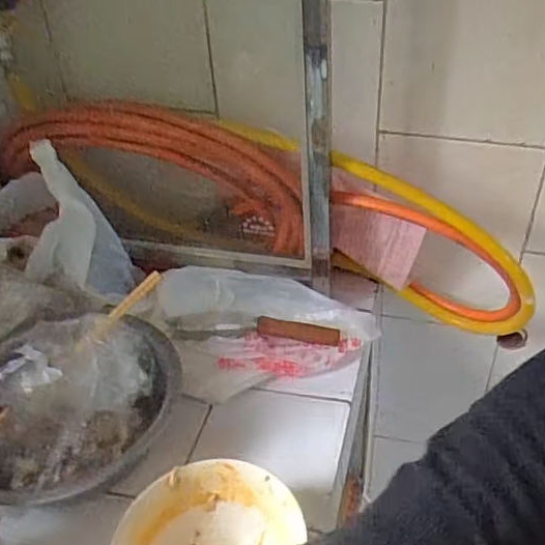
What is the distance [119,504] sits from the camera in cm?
61.0

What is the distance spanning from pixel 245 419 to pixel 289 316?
0.528 ft

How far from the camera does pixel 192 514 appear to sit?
551 mm

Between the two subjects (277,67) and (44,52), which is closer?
(44,52)

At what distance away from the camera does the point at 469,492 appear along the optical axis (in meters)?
0.28

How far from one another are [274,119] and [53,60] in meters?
0.46

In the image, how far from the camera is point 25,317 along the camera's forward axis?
71.0 cm

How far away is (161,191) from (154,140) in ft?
0.67

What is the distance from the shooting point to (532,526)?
0.27 metres

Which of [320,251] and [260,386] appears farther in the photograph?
[320,251]

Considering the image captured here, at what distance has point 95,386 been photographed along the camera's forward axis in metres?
0.61

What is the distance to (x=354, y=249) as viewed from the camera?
0.80 meters

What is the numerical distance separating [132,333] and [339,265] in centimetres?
31.1

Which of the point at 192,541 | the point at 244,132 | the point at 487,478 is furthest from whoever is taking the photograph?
the point at 244,132

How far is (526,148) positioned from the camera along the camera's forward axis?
70.8 centimetres

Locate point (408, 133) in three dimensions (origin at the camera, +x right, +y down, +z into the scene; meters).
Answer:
(0.168, -0.171, 0.744)

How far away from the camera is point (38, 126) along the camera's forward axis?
2.519 feet

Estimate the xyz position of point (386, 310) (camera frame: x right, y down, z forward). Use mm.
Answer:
(176, 58, 922)

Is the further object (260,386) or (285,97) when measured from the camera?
(285,97)

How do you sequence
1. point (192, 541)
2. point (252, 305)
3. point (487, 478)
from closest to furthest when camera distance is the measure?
1. point (487, 478)
2. point (192, 541)
3. point (252, 305)

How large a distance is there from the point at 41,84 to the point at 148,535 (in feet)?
1.74

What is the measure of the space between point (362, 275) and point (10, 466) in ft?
1.57

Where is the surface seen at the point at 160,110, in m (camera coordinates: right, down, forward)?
(-0.121, -0.176, 0.684)
